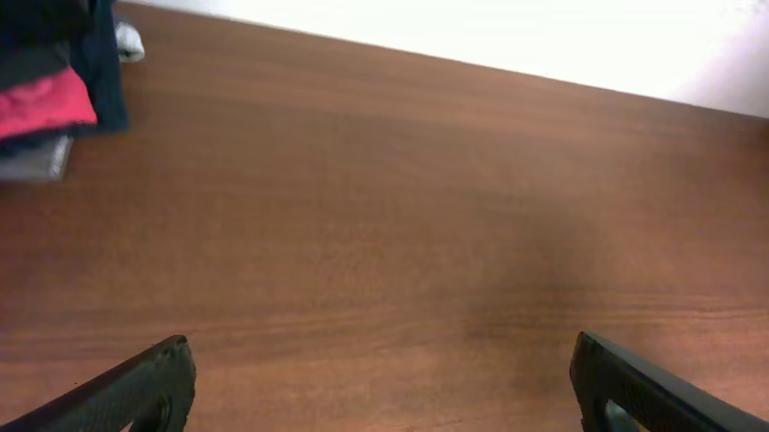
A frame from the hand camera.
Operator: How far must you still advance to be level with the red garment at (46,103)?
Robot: 0.23 m
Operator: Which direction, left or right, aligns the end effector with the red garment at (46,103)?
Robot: Left
